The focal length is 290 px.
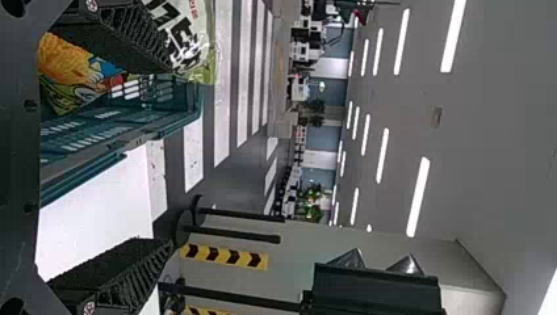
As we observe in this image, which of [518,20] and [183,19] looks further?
[518,20]

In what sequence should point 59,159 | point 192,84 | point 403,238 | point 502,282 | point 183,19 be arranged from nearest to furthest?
point 59,159 → point 183,19 → point 192,84 → point 502,282 → point 403,238

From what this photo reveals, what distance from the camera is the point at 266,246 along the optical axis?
2.687 metres

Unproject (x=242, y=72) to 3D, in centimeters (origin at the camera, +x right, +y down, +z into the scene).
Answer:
(-51.0, -117.5, 400.5)

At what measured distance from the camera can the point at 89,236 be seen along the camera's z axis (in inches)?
17.54

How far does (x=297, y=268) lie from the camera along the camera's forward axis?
2.453 m

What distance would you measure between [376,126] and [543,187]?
5563 mm

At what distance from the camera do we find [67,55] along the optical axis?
0.273m

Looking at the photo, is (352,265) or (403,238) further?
(403,238)

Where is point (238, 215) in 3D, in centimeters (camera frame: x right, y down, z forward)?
(-39.8, 59.3, 282.5)

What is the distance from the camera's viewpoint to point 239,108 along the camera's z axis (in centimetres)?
409.8

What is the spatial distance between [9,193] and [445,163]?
3.917 m

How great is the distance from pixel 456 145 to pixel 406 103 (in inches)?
82.73

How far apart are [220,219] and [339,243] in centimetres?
133.4

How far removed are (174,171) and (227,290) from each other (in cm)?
119.8

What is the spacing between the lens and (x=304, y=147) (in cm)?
1516.2

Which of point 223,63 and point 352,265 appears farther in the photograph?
point 223,63

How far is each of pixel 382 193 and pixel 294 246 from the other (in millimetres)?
3914

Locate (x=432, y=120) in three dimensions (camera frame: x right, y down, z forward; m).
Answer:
(2.142, -0.503, 3.937)

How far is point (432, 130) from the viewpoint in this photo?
12.806 feet

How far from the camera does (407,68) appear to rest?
5280 mm

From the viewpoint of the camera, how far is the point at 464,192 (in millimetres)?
2942

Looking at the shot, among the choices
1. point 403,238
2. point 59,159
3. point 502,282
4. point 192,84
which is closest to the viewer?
point 59,159
